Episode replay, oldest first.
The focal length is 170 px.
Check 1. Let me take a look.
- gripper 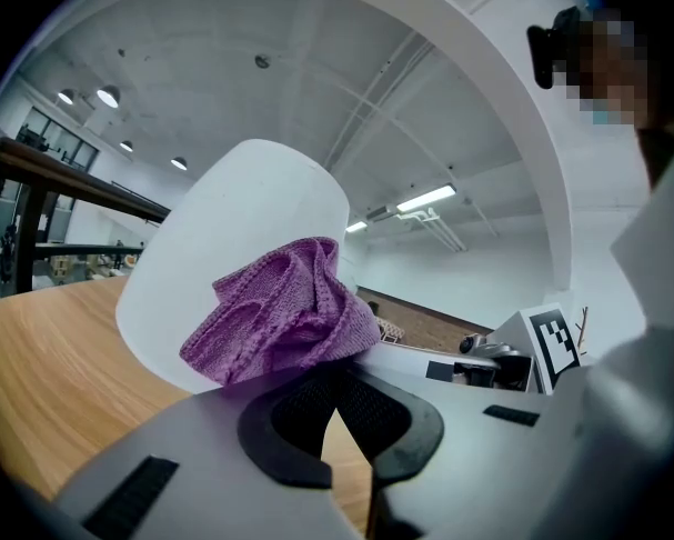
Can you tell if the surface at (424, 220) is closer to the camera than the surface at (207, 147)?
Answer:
Yes.
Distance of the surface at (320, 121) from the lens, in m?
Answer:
Its depth is about 2.59m.
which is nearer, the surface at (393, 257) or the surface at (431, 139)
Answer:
The surface at (431, 139) is closer.
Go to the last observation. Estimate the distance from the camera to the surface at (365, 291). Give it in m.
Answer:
About 5.92m.
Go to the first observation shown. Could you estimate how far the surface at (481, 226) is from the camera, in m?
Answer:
Maybe 2.62m.
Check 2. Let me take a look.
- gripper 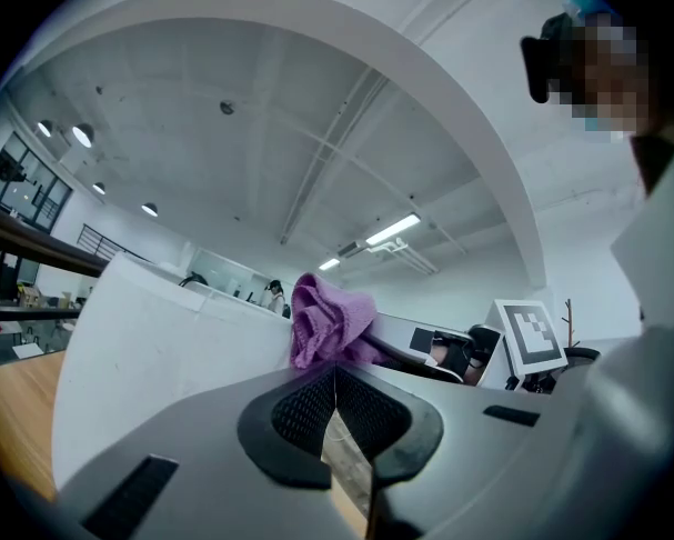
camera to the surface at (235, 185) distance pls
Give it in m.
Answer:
3.73m or so.
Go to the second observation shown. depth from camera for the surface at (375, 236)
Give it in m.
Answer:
3.04m.
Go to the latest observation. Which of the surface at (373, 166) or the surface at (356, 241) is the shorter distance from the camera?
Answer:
Pretty sure it's the surface at (373, 166).
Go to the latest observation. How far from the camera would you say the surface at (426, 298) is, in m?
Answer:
Depth: 3.39m.
